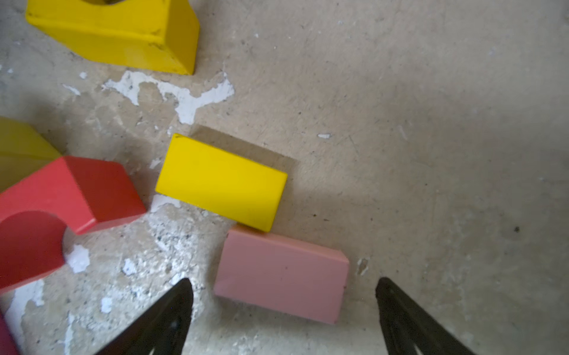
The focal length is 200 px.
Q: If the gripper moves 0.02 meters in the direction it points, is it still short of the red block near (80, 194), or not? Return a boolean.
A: false
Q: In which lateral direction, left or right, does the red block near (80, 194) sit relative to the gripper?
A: left
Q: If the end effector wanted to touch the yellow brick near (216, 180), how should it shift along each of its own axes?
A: 0.031 meters left, 0.043 meters up and 0.023 meters forward
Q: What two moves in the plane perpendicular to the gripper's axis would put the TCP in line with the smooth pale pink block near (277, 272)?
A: 0.002 meters left and 0.007 meters up
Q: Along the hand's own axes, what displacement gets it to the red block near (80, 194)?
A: 0.080 meters left, 0.046 meters up and 0.008 meters forward
